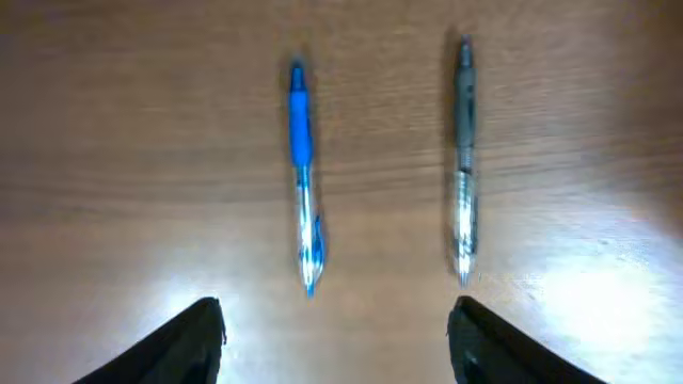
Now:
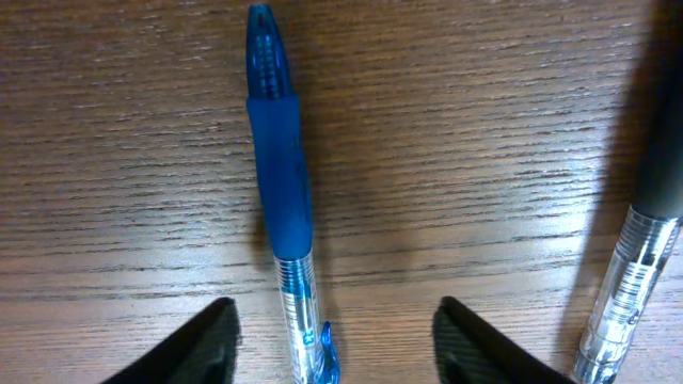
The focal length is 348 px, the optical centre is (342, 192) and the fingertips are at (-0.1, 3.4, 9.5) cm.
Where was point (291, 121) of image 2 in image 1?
[305, 101]
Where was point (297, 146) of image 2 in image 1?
[306, 111]
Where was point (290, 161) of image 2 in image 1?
[303, 119]
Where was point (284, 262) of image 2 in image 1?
[297, 168]
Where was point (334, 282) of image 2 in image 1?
[323, 192]
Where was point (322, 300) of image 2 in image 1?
[316, 201]
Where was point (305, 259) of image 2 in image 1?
[308, 167]
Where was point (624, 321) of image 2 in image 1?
[465, 208]
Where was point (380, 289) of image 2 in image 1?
[347, 197]
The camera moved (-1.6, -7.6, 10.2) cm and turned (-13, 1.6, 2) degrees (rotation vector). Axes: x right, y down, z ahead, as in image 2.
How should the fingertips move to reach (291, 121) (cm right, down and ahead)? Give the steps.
Match in image 1: (305, 101)
Lens distortion: small
Without the rotation = (305, 101) rotated by (13, -1.6, -2) degrees = (286, 11)
Shift in y = 11 - 121 = -110 px
Pixels from centre = 11 - 192 = -181 px
Depth = (focal length * move down - pixels from centre * move ahead) / shift = (348 * (-7.6) - (-181) * 10.2) / (-110) = (-2644.8 - (-1846.2)) / (-110) = -798.6 / (-110) = 7.3 cm
Right of the camera = (x - centre x) * depth / focal length = (291 - 342) * 7.3 / 348 = -1.1 cm
Down from the camera = (y - centre y) * depth / focal length = (121 - 192) * 7.3 / 348 = -1.5 cm
From the fingertips = (right, down, depth) - fingertips = (-1.1, -1.5, 7.3) - (-0.1, 3.4, 9.5) = (-1.0, -4.9, -2.2) cm
Between the fingers? no
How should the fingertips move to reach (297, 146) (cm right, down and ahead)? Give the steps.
Match in image 1: (306, 111)
Lens distortion: small
Without the rotation = (306, 111) rotated by (13, -1.6, -2) degrees = (288, 23)
Shift in y = 23 - 146 = -123 px
Pixels from centre = 23 - 192 = -169 px
Depth = (focal length * move down - pixels from centre * move ahead) / shift = (348 * (-7.6) - (-169) * 10.2) / (-123) = (-2644.8 - (-1723.8)) / (-123) = -921 / (-123) = 7.5 cm
Right of the camera = (x - centre x) * depth / focal length = (297 - 342) * 7.5 / 348 = -1.0 cm
Down from the camera = (y - centre y) * depth / focal length = (146 - 192) * 7.5 / 348 = -1.0 cm
From the fingertips = (right, down, depth) - fingertips = (-1.0, -1.0, 7.5) - (-0.1, 3.4, 9.5) = (-0.9, -4.4, -2.0) cm
Between the fingers? no
